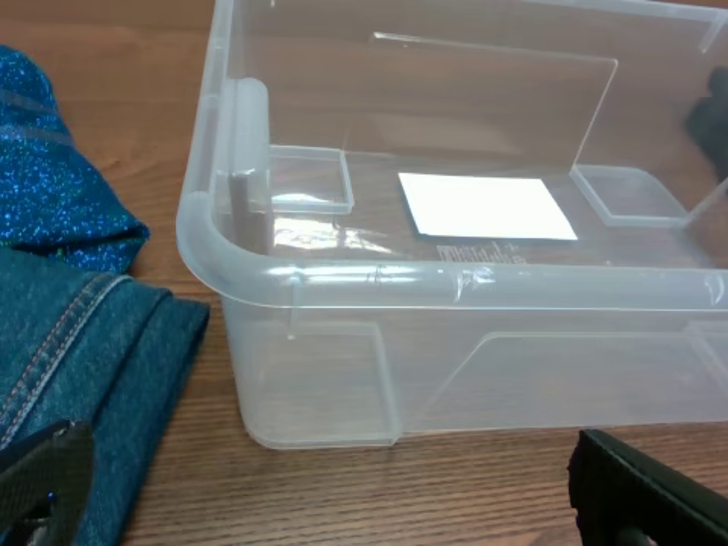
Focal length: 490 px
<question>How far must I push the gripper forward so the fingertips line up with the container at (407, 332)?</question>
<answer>68mm from the fingertips.</answer>
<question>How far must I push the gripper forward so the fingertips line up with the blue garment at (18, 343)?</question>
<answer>98mm from the fingertips.</answer>
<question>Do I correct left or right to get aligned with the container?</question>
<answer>Right, I think.</answer>
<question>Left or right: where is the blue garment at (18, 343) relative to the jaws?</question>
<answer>The answer is left.</answer>
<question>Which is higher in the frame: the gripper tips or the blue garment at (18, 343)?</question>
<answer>In the frame, the blue garment at (18, 343) appears higher than the gripper tips.</answer>
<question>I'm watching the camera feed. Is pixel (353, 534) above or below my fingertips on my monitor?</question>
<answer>Pixel (353, 534) appears below the fingertips in the image.</answer>
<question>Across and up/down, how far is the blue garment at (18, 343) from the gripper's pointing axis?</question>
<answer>The gripper should go 129mm to the left and 43mm down.</answer>
